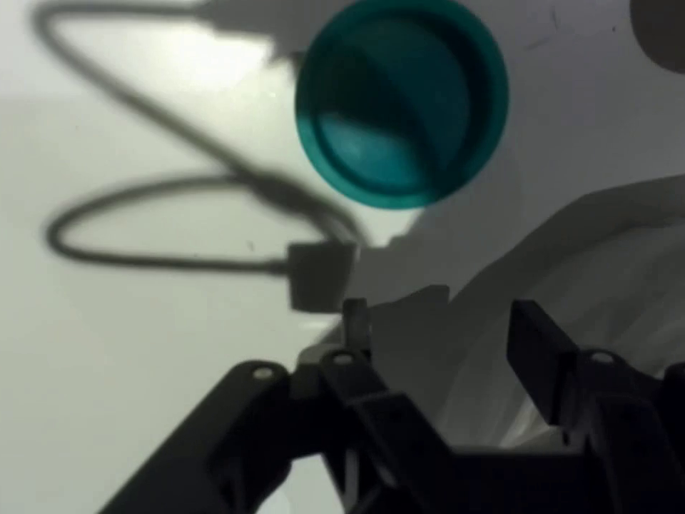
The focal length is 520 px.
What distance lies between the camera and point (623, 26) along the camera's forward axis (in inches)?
6.58

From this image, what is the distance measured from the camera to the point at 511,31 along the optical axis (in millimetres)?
167

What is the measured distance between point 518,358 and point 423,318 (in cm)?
5.3

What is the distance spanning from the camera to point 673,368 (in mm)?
119

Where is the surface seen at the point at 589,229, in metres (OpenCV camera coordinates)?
(0.092, -0.010, 0.194)

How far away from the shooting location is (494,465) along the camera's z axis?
0.092 m

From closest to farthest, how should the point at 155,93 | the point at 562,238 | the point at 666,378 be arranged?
the point at 666,378 → the point at 155,93 → the point at 562,238

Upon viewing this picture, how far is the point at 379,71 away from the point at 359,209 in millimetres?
73

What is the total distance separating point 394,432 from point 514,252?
4.90 inches

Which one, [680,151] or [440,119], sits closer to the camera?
[440,119]

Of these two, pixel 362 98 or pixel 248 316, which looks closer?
pixel 362 98

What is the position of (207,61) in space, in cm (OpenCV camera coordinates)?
(-4.3, -6.3, 16.8)

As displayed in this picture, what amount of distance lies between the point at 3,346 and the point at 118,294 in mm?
52

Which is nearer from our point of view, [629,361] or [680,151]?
[629,361]

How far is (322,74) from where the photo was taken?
120mm

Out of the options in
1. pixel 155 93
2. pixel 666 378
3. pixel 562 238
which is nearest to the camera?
pixel 666 378

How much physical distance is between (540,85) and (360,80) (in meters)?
0.082

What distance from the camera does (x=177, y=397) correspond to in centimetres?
21.7

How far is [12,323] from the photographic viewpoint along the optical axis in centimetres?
20.1

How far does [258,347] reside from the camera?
0.209 metres

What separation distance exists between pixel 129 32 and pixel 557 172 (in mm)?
150

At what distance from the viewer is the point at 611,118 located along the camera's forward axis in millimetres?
178

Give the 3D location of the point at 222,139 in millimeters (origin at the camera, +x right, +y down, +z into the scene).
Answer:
(-40, -40, 178)
